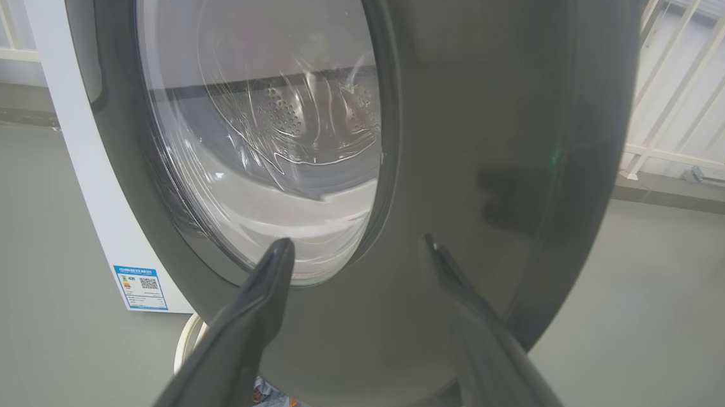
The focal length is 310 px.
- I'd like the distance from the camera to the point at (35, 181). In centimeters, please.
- 84 centimeters
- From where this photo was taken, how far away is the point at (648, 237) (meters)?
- 1.13 meters
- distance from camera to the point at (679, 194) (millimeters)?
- 1343 millimeters
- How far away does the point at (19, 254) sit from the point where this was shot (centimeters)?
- 63 centimeters
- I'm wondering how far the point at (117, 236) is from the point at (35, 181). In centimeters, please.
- 66 centimeters
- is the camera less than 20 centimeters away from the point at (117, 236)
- No
